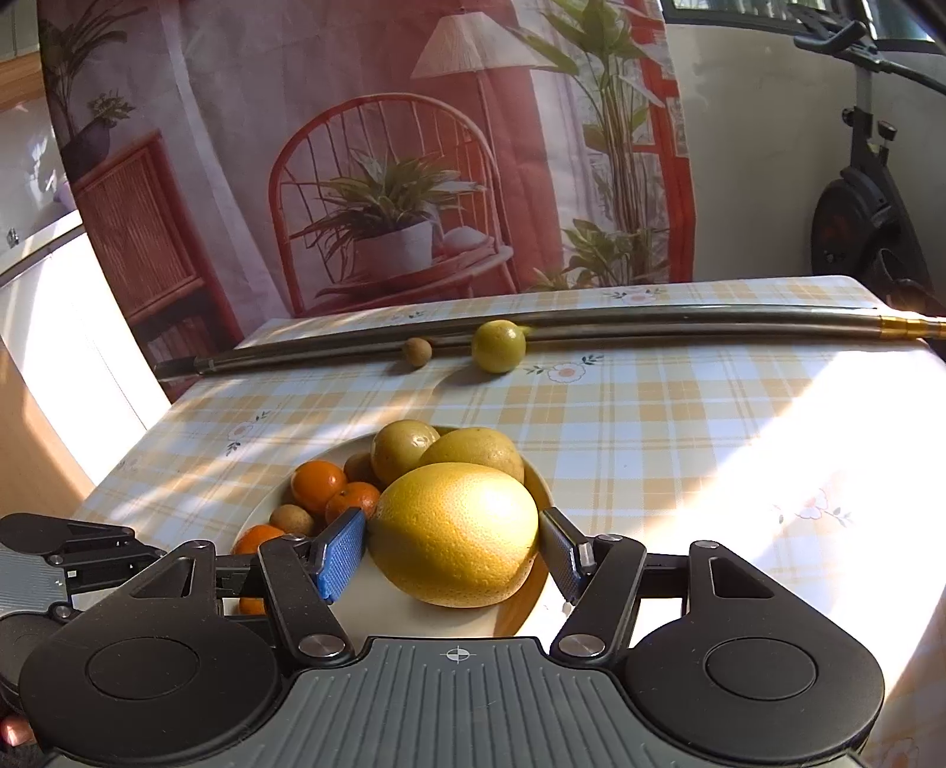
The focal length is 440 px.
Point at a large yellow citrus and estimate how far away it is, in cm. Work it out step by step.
Position in the image: (451, 531)
Endpoints: (368, 534), (536, 534)
Size in the image = 536 - 368 = 168 px
True size ~ 5.1 cm
Distance from the camera = focal length * true size / size in the image = 440 * 5.1 / 168 = 13.4 cm
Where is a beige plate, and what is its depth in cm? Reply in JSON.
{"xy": [372, 606], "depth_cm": 21.8}
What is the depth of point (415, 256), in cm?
75.5
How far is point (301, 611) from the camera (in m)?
0.065
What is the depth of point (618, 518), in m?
0.232
